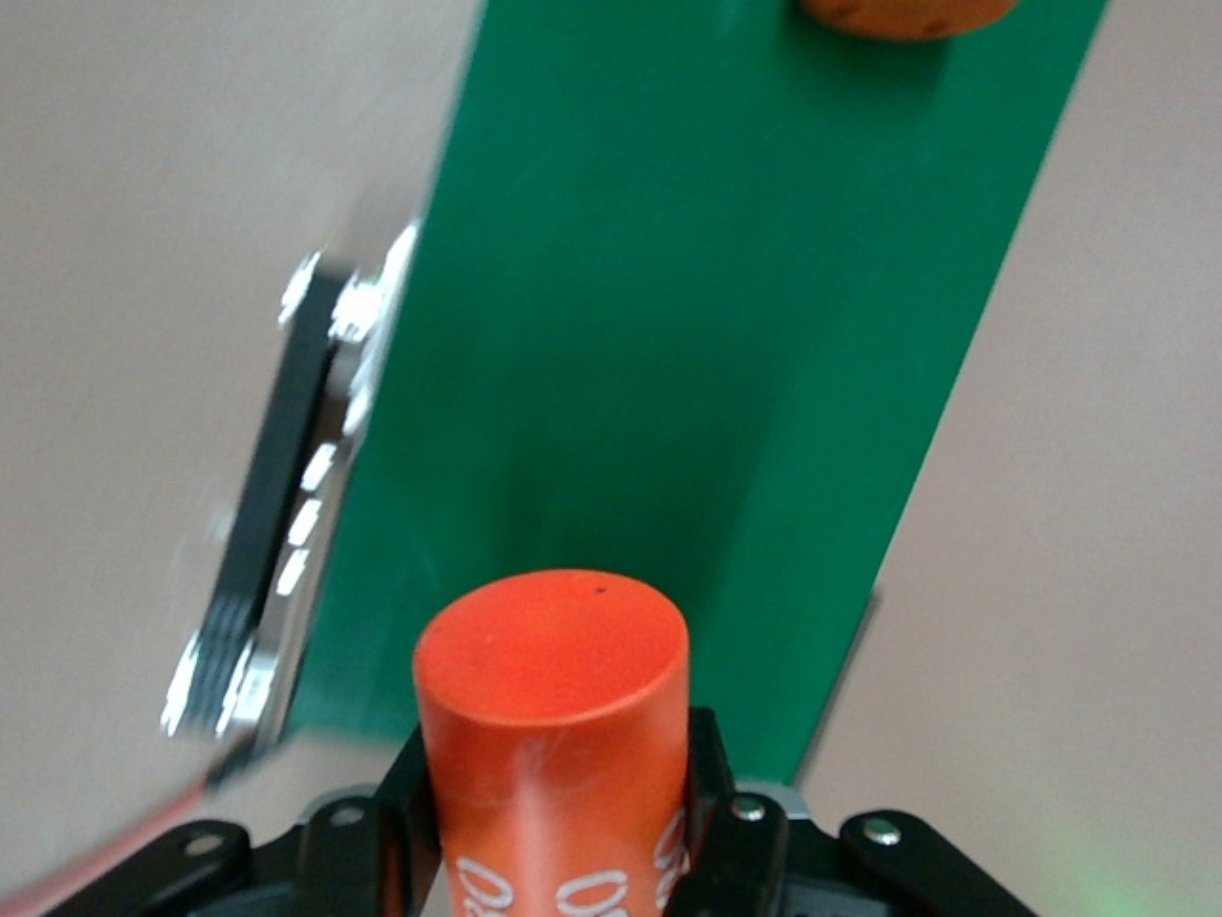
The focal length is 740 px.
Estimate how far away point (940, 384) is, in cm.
20.2
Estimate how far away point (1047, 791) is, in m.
0.356
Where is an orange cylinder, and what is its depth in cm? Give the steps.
Location: (554, 669)
Endpoints: (424, 743), (686, 743)
Size in the image = 686 - 424 = 262 px
Physical size: about 4.2 cm
Distance from the camera = focal length * physical size / size in the image = 740 * 4.2 / 262 = 11.9 cm
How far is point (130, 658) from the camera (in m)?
0.242
